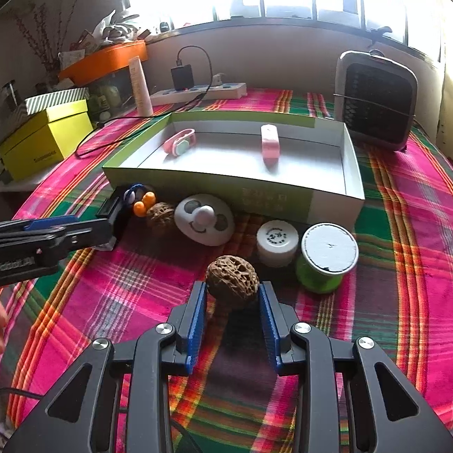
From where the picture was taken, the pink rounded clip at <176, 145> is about 24 cm away.
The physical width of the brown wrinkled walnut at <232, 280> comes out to 3 cm.
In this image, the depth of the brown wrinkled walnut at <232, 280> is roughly 11 cm.
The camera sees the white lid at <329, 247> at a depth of 11 cm.
